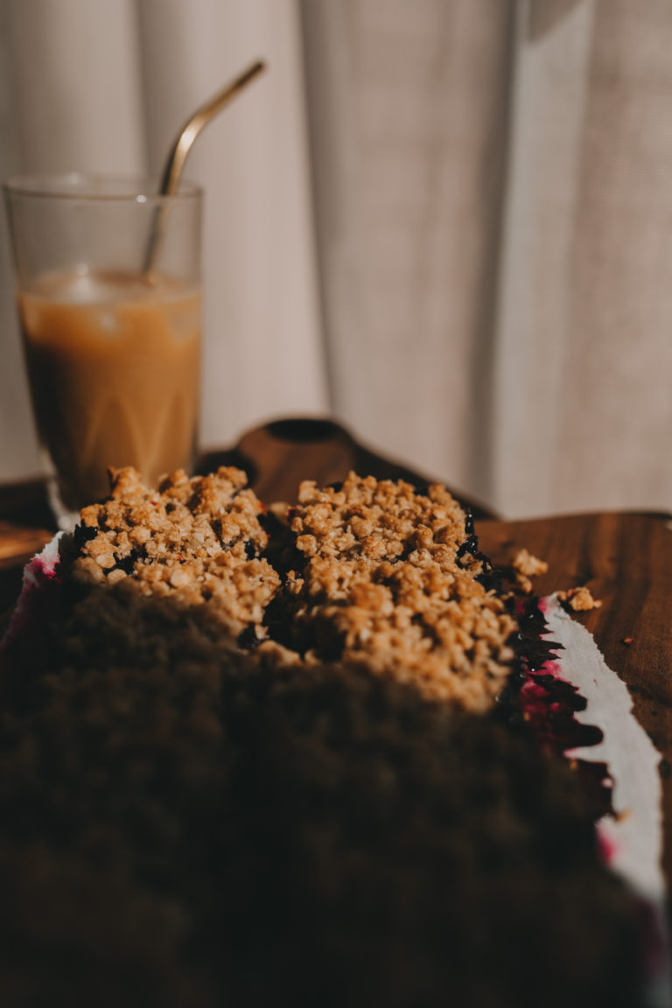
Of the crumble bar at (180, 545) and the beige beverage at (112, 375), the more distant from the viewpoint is the beige beverage.
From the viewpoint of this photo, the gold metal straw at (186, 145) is 0.447m away.
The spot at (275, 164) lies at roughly 0.617m from the camera.
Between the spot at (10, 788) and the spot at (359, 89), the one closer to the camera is the spot at (10, 788).
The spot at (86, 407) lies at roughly 0.441m from the camera.
